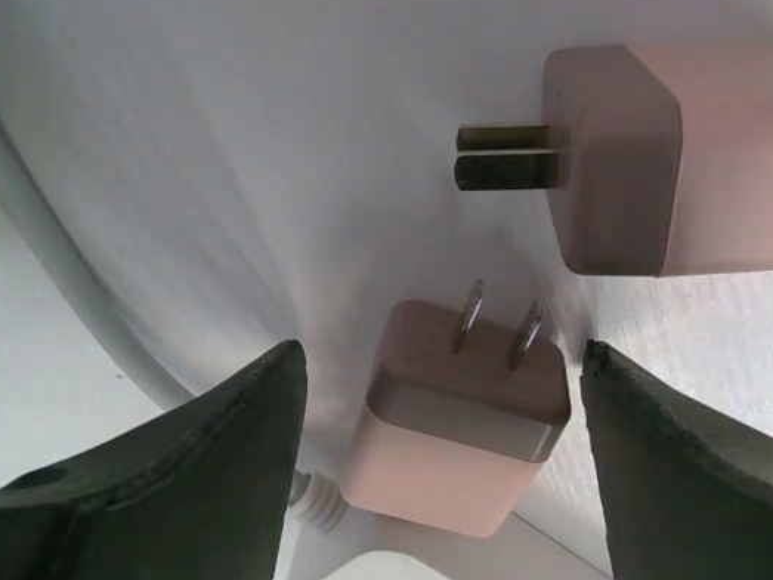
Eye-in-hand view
Is the gripper to the right or left of the white power strip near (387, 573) in the image?
right

Judging by the image, which way, down or up, should the pink adapter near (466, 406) go to reach the white power strip?
down

